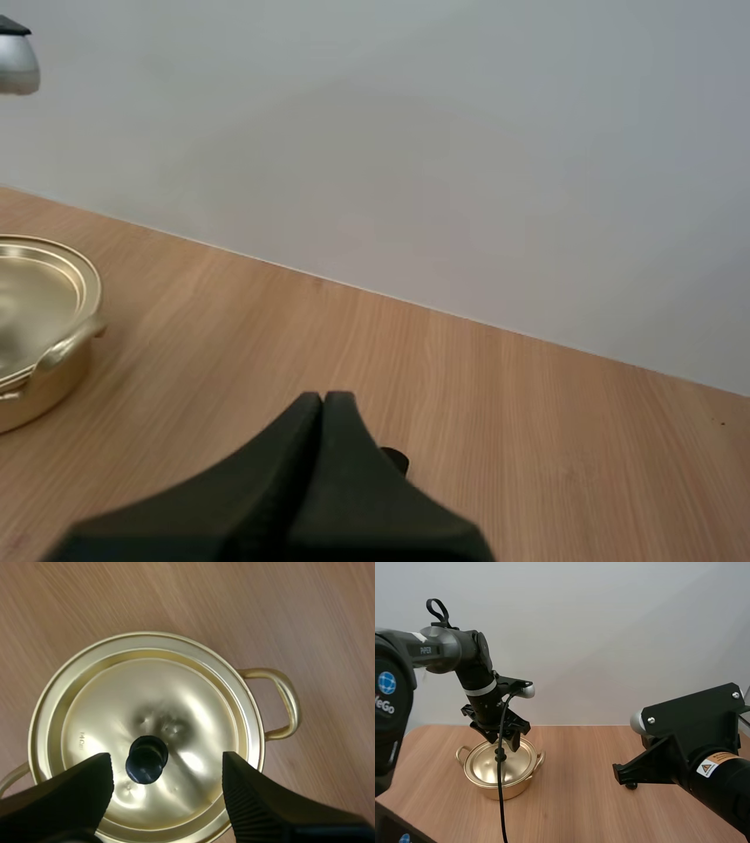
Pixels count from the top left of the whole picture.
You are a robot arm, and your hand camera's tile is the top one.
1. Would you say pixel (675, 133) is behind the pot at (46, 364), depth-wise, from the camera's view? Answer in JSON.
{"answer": true}
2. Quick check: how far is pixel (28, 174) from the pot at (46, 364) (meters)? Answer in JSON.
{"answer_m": 0.345}
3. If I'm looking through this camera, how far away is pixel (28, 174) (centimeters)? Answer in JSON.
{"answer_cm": 51.9}
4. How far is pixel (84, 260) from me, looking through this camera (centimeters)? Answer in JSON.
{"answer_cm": 37.2}
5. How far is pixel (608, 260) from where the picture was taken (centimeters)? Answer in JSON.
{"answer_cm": 44.2}
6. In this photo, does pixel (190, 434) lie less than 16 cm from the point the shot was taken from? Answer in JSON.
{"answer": false}
